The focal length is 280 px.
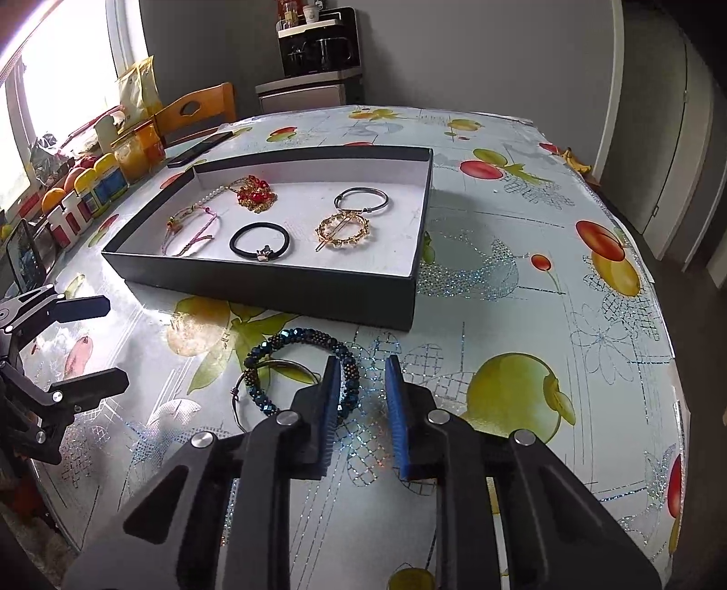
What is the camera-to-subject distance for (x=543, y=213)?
21.4 centimetres

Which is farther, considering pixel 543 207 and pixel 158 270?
pixel 543 207

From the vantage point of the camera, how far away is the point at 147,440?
4.47 inches

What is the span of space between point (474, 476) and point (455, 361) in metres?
0.087

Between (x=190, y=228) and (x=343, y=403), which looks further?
(x=190, y=228)

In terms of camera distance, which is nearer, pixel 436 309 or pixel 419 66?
pixel 436 309

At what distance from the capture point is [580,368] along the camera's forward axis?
4.71 inches

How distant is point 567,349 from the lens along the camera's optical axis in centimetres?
12.9

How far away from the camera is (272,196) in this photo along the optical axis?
25.6 cm

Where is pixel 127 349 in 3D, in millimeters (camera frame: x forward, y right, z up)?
(158, -180, -40)

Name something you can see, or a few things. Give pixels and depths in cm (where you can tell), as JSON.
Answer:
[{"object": "shallow black tray", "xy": [273, 279], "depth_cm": 14.2}, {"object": "wooden chair", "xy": [196, 114], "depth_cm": 64.2}, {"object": "thin silver bangle", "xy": [236, 392]}, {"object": "coffee machine", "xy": [318, 50]}, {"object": "blue beaded bracelet", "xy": [296, 359]}]

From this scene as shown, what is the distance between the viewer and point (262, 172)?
0.904 feet

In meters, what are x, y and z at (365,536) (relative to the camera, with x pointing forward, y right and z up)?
(0.085, 0.002, -0.100)

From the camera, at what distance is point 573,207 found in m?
0.222

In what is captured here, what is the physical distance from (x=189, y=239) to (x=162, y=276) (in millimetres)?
74

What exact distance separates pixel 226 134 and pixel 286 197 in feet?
1.426

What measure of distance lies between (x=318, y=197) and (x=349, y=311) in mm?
148

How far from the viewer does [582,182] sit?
25.8cm
